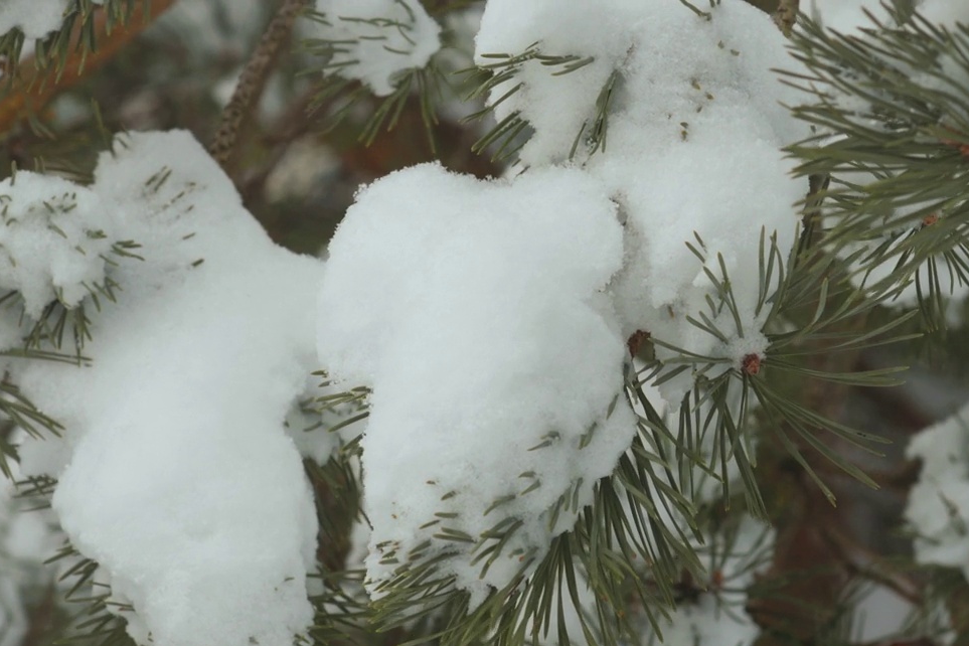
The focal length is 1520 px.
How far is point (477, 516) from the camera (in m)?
0.501
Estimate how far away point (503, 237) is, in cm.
51.6
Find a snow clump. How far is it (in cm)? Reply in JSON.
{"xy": [477, 358], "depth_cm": 49.5}
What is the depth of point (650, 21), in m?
0.543
